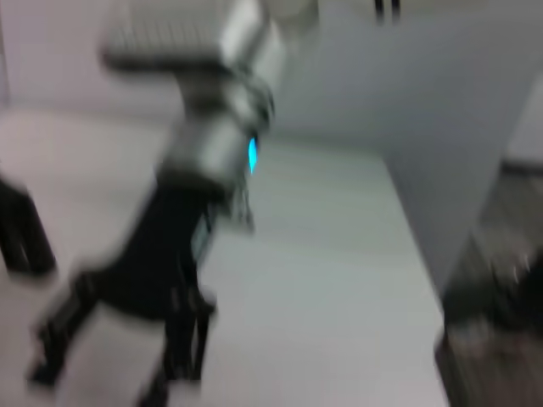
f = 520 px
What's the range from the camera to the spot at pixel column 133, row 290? 12.2 inches
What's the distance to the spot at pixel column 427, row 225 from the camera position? 36.2 inches
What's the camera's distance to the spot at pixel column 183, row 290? 12.3 inches
